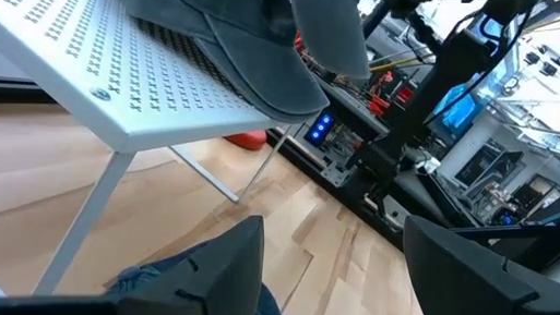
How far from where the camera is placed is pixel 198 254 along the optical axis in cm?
7.9

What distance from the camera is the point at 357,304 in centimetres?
49.0

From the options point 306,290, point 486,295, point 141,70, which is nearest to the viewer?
point 486,295

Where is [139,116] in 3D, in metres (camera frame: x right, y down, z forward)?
(-0.074, -0.022, 0.193)

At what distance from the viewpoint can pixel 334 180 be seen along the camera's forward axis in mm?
881

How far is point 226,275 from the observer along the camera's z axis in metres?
0.071

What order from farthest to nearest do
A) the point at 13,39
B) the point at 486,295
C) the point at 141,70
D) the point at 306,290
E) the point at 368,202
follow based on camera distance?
the point at 368,202, the point at 306,290, the point at 141,70, the point at 13,39, the point at 486,295

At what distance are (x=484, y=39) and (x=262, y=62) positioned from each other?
417 mm

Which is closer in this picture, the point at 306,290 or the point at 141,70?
the point at 141,70

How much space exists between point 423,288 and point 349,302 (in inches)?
16.99

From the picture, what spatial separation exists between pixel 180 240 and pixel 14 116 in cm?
23.1

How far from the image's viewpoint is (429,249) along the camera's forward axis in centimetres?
8.5

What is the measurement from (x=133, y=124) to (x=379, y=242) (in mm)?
663

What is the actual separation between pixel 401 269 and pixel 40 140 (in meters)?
0.628

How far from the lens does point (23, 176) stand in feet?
1.117

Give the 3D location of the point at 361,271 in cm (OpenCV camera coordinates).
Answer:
(14.0, 19.5, 58.7)

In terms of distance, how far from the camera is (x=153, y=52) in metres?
0.303

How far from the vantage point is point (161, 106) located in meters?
0.221

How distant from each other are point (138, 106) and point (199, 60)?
191 millimetres

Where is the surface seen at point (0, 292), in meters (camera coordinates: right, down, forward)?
(-0.164, 0.080, 0.215)

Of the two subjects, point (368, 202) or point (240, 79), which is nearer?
point (240, 79)

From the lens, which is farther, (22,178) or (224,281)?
(22,178)

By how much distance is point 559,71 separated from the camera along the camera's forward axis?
12.469 feet
